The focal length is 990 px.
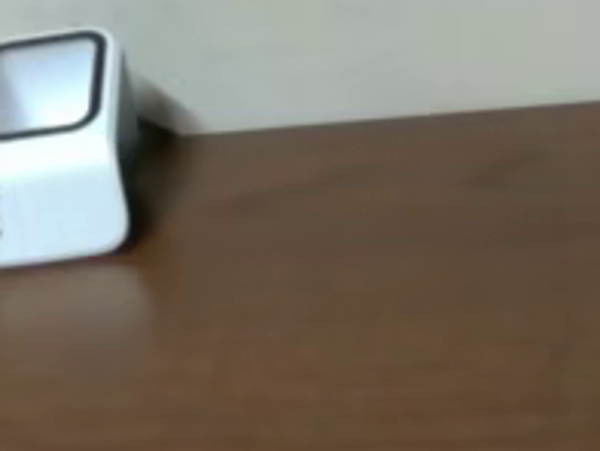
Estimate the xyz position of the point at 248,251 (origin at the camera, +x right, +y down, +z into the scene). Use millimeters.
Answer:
(-25, 13, 481)

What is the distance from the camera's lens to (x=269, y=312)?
0.43 m

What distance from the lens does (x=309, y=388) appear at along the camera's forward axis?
382mm

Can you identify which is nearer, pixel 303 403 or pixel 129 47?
pixel 303 403

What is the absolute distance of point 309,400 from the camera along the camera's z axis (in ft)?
1.23

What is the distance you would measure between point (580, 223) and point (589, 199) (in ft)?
0.08

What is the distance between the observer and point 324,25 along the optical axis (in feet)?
1.89

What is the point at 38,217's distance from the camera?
48.4cm

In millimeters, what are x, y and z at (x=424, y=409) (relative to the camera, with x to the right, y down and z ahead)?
(46, 68, 360)

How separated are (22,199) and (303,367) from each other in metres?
0.17

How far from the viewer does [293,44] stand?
58.3 cm

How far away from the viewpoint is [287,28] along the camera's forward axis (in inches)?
22.82

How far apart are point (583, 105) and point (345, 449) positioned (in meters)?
0.30

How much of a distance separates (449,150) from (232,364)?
7.83 inches

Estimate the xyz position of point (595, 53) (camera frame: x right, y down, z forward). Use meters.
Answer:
(0.167, -0.097, 0.557)

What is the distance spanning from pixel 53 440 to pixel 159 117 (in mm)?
281

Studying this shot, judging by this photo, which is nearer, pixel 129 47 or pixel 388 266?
pixel 388 266

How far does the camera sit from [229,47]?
0.59 metres

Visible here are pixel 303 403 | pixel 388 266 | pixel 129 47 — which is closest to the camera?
pixel 303 403

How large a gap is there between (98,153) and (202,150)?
0.409 ft

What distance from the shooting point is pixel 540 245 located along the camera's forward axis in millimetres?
445

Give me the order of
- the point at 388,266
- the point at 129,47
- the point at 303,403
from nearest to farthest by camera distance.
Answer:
the point at 303,403 → the point at 388,266 → the point at 129,47
